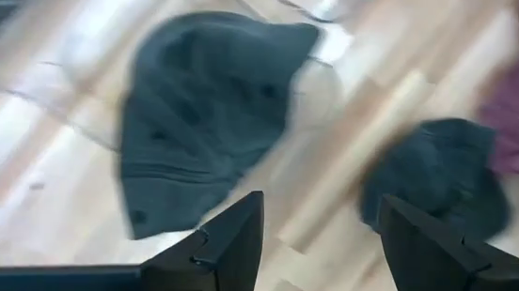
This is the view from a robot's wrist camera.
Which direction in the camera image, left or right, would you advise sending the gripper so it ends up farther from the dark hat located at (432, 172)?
left
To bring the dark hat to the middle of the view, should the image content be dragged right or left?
left
